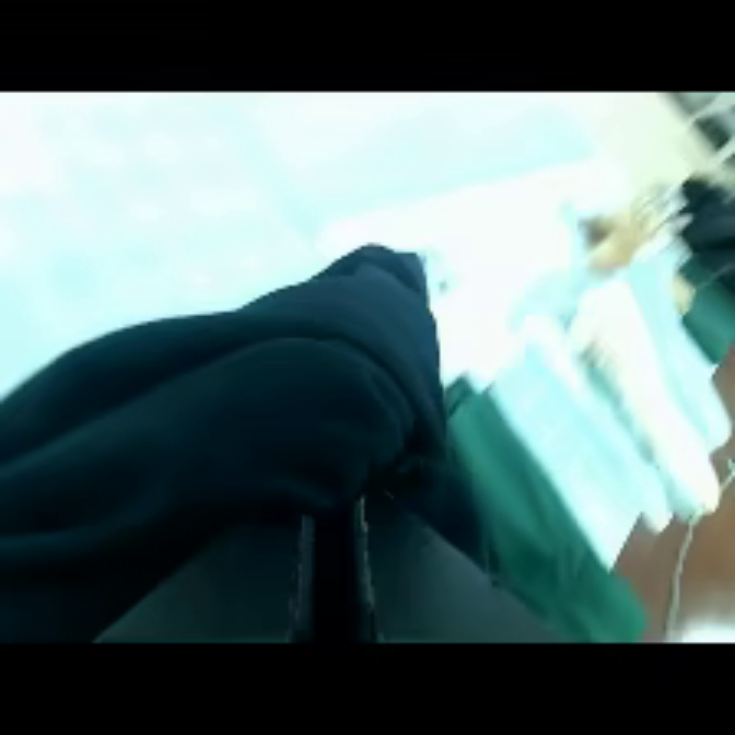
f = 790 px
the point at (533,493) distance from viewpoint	30.8 in
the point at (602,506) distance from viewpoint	33.5 in
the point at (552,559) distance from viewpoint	29.9 in
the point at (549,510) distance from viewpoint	31.1 in
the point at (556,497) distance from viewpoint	31.8 in
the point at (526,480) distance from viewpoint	30.9 in
